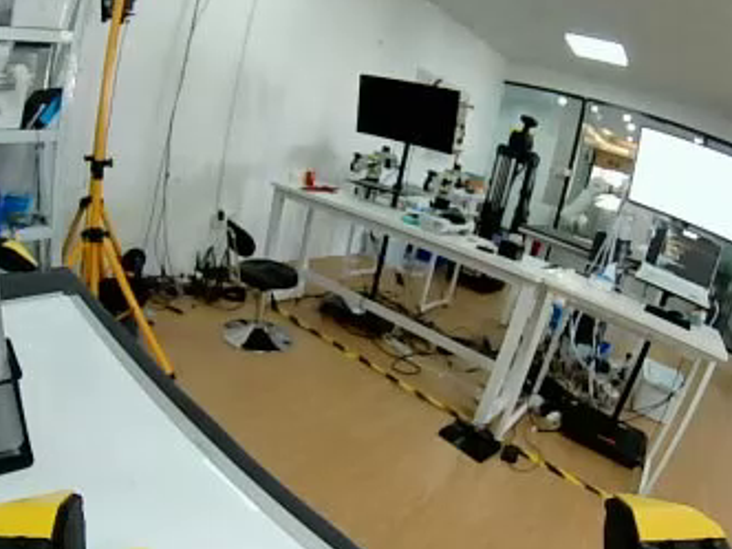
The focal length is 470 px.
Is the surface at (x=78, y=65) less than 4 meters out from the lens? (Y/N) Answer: Y
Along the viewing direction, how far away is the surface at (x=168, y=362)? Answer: 1.91 meters
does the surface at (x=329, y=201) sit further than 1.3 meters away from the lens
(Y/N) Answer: Y
